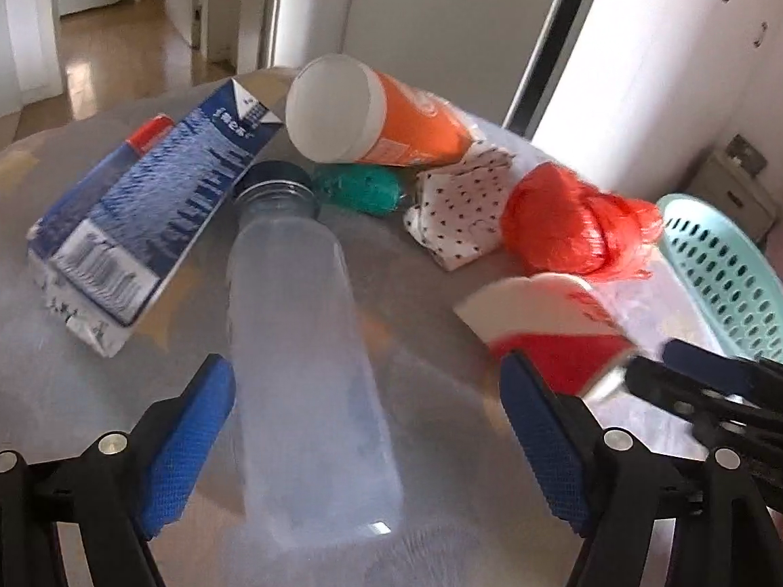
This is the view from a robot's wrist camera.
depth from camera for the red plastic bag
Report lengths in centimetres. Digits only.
17.9

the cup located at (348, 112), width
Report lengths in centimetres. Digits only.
4.3

